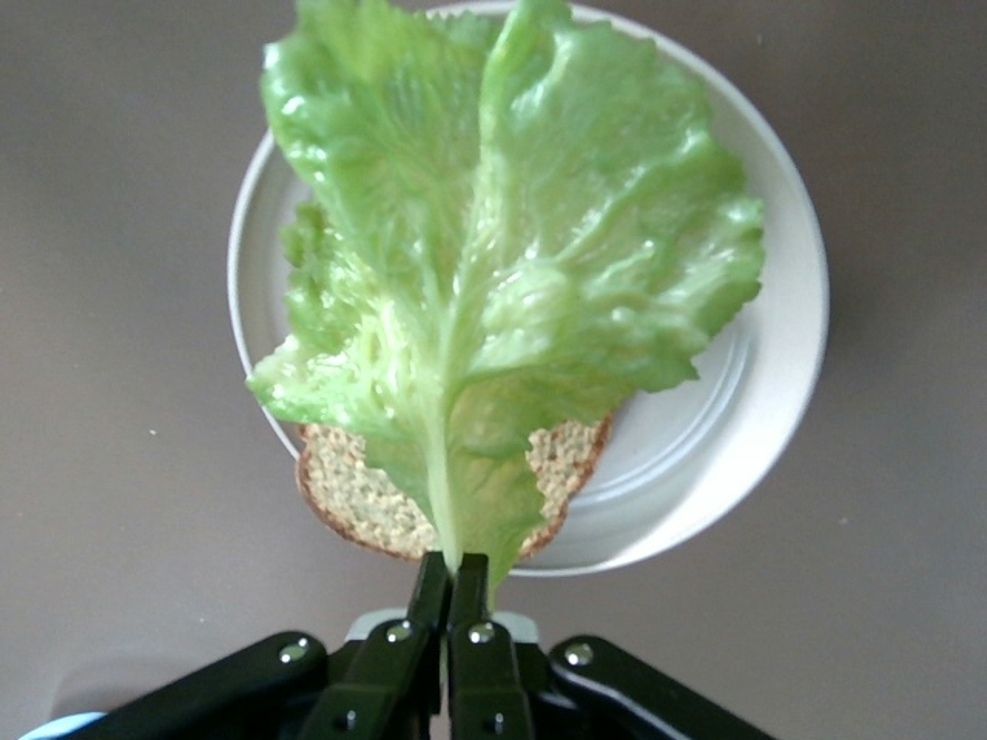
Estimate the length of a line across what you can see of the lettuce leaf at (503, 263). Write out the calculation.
True size ~ 10.5 cm
Edges: (264, 57), (653, 392)
Apparent size = sqrt((653 - 264)**2 + (392 - 57)**2) = 513 px
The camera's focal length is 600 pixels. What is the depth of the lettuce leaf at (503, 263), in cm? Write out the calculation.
Depth = focal length * true size / apparent size = 600 * 10.5 / 513 = 12.3 cm
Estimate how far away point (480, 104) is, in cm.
11.1
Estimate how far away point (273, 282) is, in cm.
21.5
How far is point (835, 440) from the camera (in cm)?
22.3
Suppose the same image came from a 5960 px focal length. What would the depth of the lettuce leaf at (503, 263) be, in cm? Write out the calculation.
Depth = focal length * true size / apparent size = 5960 * 10.5 / 513 = 122.0 cm
